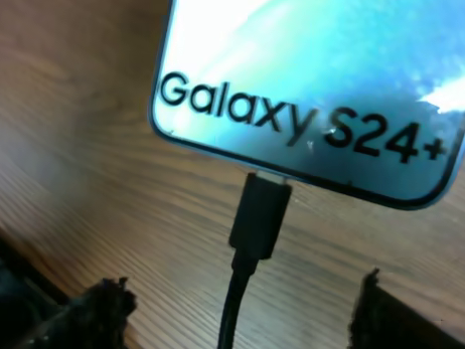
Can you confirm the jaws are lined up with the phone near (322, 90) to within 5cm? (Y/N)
N.
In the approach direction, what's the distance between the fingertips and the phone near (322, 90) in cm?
About 0.8cm.
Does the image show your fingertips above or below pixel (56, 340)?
Above.
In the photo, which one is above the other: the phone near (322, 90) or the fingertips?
The phone near (322, 90).
